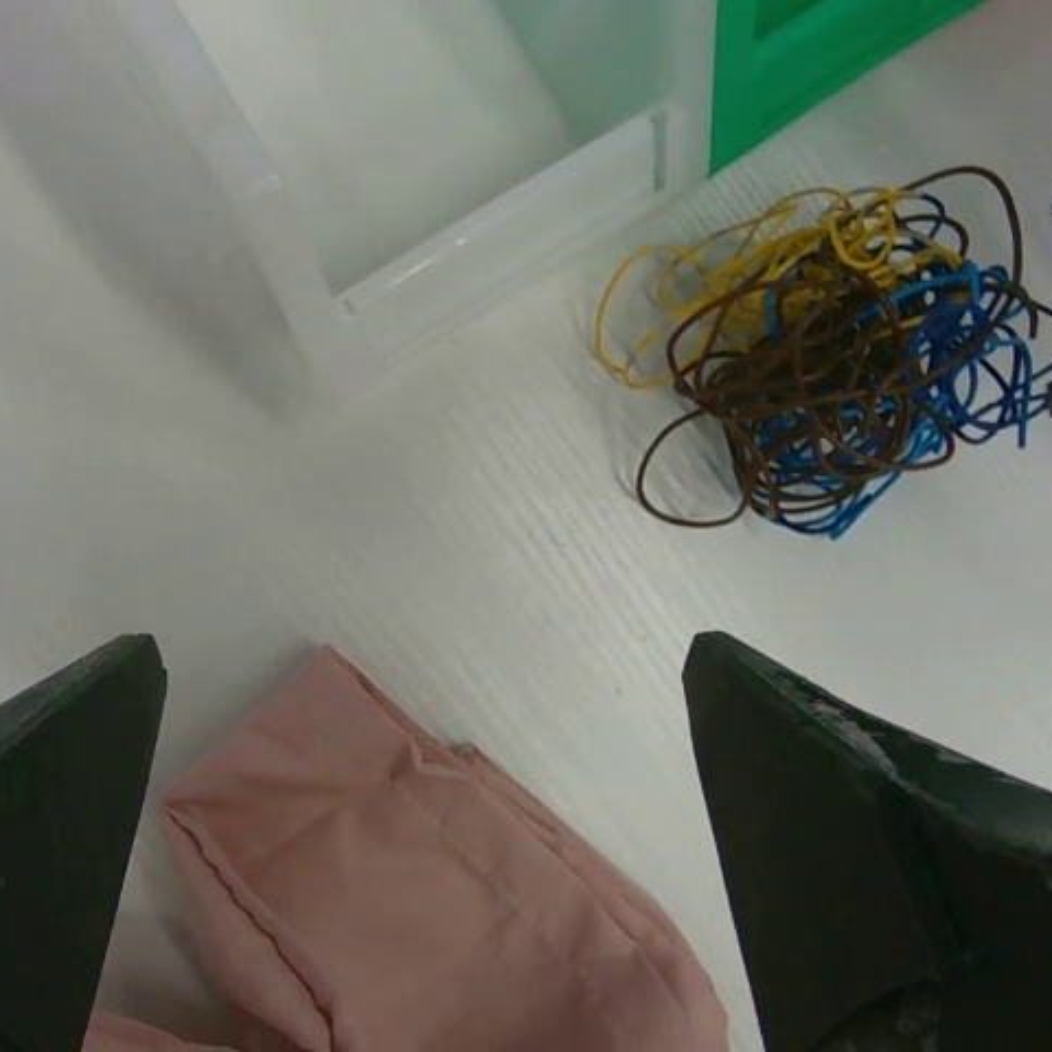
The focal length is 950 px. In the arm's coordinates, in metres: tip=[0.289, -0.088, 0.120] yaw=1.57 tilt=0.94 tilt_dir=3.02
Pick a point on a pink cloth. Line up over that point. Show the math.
Pink cloth: pixel (415, 921)
Going straight down, the gripper lands at: (360, 615)
Gap right in the image ≈ 0.014 m
Gap up in the image ≈ -0.081 m
Image right, in the arm's axes = (cos(yaw), sin(yaw)) = (cos(1.57), sin(1.57)) = (0.001, 1.000)
Image up, in the arm's axes = (-sin(yaw), cos(yaw)) = (-1.000, 0.001)
Move = gap right × image right + gap up × image up = 0.014 × (0.001, 1.000) + (-0.081) × (-1.000, 0.001) = (0.081, 0.014) m
Target = tip + move = (0.289, -0.088) + (0.081, 0.014) = (0.370, -0.074) m
Distance to move = √(0.081² + 0.014²) = 0.082 m
Lined up to begin with (within 0.02 m)? 0.082 ≥ 0.02, so no
